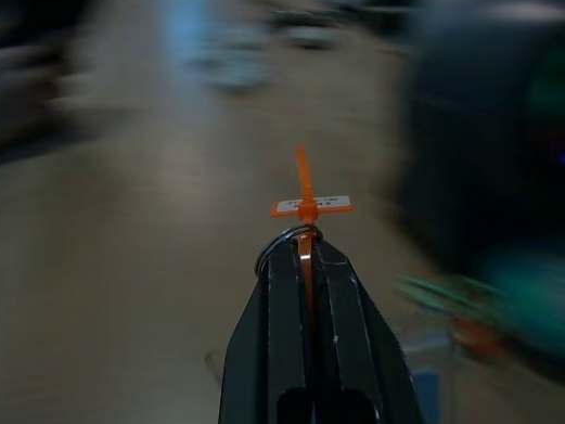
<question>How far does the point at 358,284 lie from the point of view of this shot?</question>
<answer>8.7 centimeters</answer>
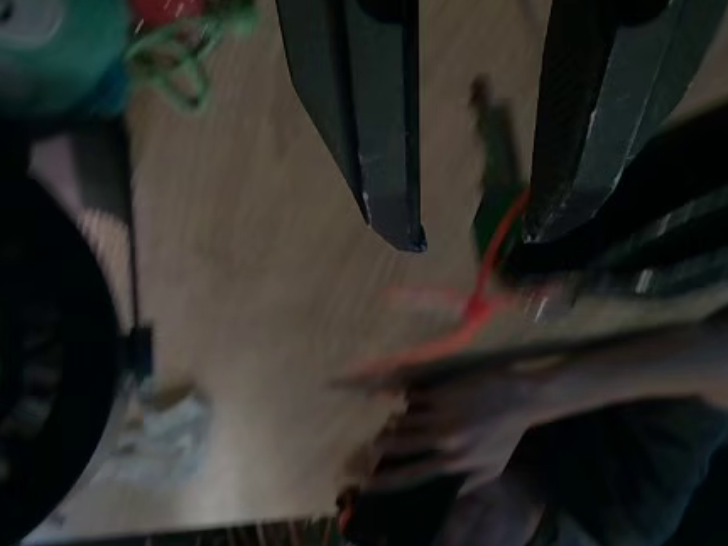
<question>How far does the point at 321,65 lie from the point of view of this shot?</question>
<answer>7.5 centimeters</answer>
